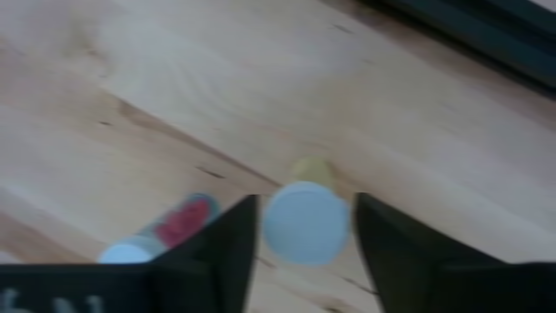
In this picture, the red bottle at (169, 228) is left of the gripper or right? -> left
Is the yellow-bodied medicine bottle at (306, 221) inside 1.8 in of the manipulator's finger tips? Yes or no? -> yes
